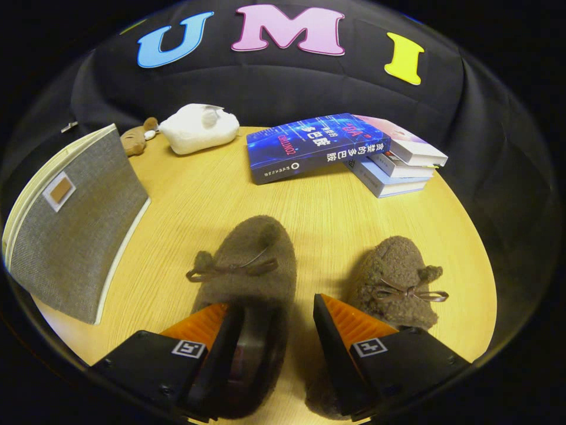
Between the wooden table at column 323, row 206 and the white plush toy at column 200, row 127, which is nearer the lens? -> wooden table
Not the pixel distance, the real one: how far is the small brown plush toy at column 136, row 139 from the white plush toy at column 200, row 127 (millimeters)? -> 318
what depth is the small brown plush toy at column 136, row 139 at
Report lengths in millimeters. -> 455
